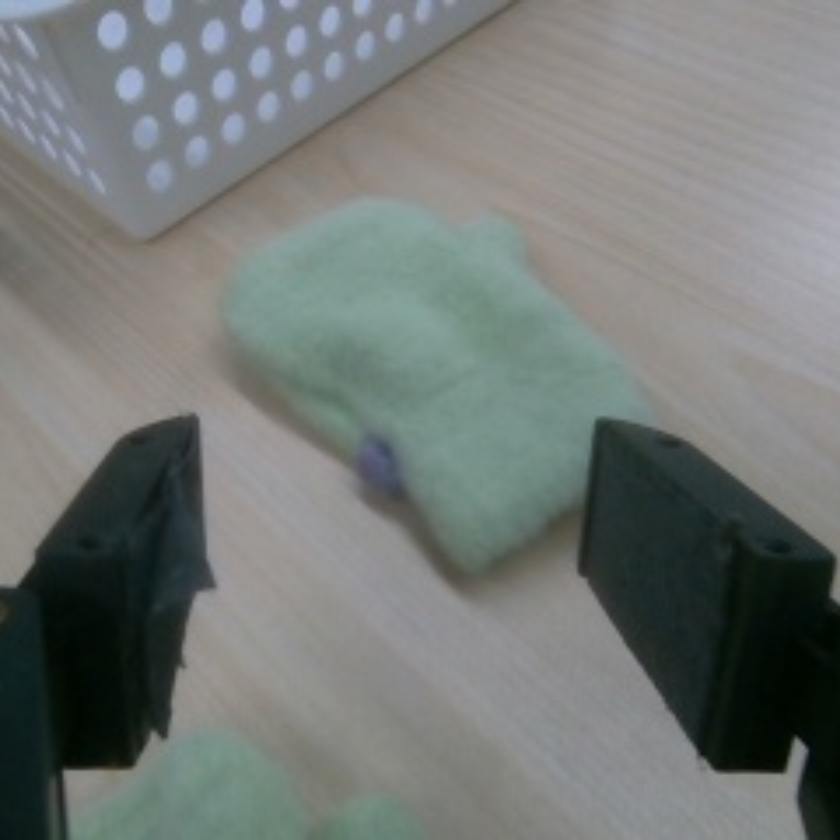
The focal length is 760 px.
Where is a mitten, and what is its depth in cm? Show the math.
Position in the image: (425, 351)
Edge pixels: (344, 452), (523, 261)
Size in the image = sqrt((523 - 344)^2 + (452 - 261)^2) = 262 px
Actual size: about 6.9 cm
Depth = focal length * actual size / size in the image = 760 * 6.9 / 262 = 20.0 cm
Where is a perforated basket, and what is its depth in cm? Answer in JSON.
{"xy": [197, 89], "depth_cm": 22.5}
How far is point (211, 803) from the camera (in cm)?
14.9
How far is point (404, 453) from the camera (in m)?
0.18
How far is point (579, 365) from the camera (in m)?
0.18
